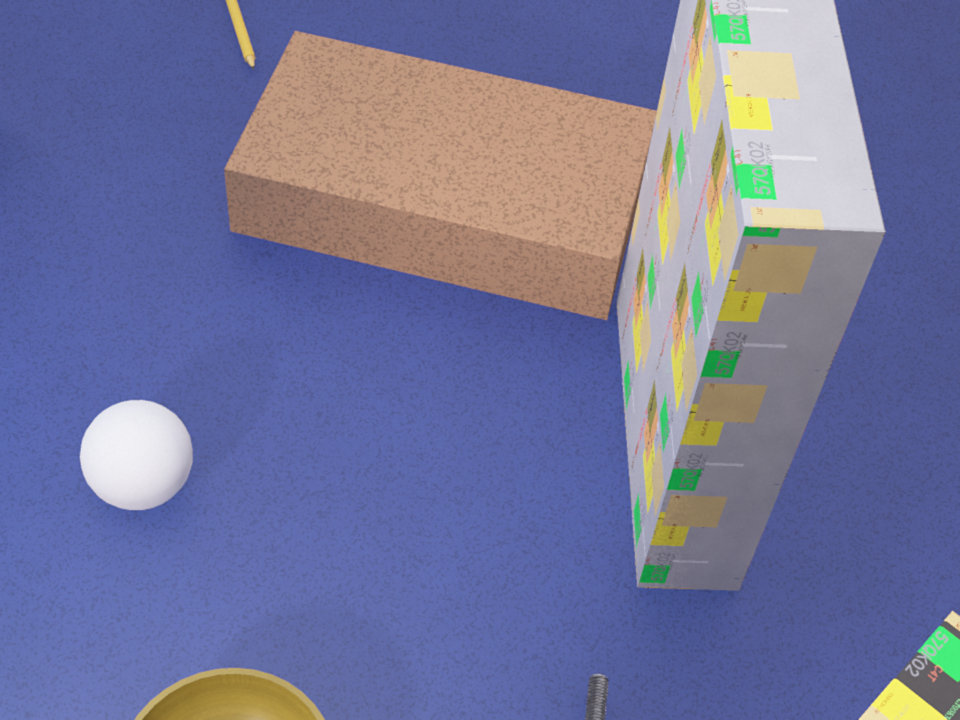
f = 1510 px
The box at x=442, y=173 appears at a camera distance of 88.1 centimeters.
Subtracting the depth of the point at x=722, y=263 from that of the ball at x=136, y=455 gives 15.1 centimeters.
Along the camera's viewing axis, the point at x=474, y=141 is 89.9 centimeters out.
The estimated depth of the point at x=215, y=255 from the camera is 90.4 centimeters.
The ball at x=136, y=455 lies at a distance from the box at x=442, y=173 of about 25.2 centimeters.
Between the point at x=121, y=378 and the point at x=775, y=302, the more distant from the lens is the point at x=121, y=378.
